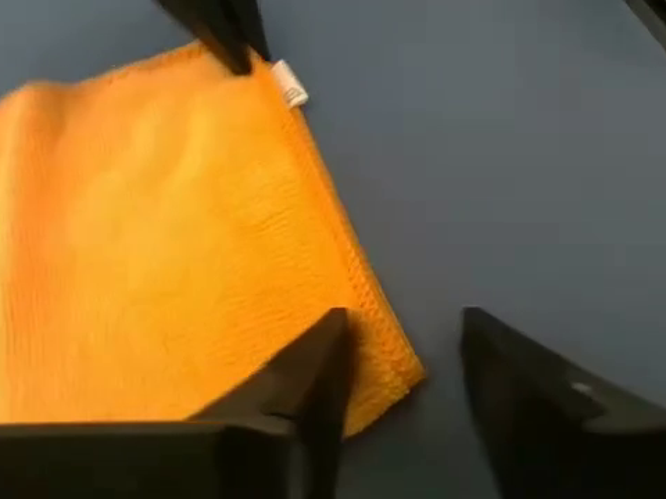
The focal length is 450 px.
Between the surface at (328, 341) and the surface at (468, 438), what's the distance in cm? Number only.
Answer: 4.0
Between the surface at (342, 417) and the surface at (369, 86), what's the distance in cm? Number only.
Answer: 9.9
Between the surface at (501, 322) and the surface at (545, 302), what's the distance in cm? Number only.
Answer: 1.5
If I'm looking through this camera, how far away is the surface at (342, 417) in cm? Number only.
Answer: 9.1
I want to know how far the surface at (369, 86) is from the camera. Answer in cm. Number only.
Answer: 14.0
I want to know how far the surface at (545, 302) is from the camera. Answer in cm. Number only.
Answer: 10.2
